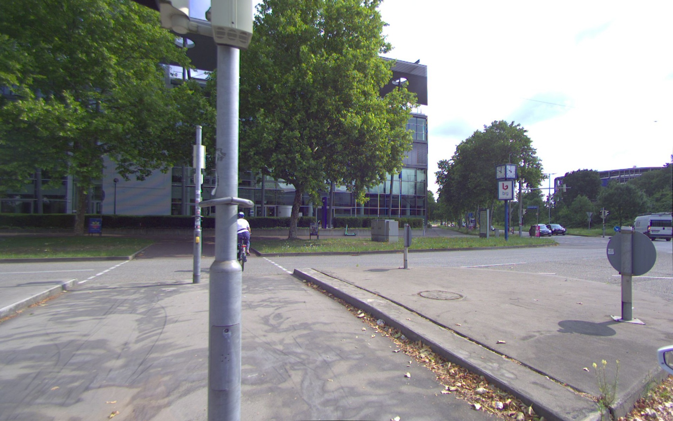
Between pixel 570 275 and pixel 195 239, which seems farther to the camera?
pixel 195 239

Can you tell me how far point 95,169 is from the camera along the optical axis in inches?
640

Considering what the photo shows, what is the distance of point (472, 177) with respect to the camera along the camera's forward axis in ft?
161

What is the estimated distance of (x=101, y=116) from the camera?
15517 mm

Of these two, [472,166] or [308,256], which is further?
[472,166]

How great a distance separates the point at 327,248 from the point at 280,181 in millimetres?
28570

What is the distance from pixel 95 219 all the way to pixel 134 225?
2.59 metres

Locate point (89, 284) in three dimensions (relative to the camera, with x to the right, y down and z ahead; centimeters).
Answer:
(-544, 150, 753)

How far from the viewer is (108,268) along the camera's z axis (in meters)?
11.3

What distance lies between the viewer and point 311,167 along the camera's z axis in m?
19.3

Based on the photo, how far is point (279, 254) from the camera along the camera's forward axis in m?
11.0

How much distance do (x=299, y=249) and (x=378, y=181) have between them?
7006mm

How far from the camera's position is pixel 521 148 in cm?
4586

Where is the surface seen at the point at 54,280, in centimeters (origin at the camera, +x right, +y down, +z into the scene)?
(-746, 170, 903)

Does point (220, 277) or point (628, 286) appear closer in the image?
point (628, 286)

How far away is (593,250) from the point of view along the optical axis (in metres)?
17.1

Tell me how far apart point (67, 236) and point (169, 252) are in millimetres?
10309

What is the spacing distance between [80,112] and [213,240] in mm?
9493

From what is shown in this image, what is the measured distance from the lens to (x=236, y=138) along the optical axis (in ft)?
60.2

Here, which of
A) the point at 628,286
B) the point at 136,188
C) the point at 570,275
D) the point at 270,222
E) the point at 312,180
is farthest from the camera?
the point at 136,188

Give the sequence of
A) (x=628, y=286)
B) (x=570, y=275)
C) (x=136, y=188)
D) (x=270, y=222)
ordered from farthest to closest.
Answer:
1. (x=136, y=188)
2. (x=270, y=222)
3. (x=570, y=275)
4. (x=628, y=286)

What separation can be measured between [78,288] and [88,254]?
8002 millimetres

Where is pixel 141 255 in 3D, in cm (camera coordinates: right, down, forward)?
(-803, 165, 1401)
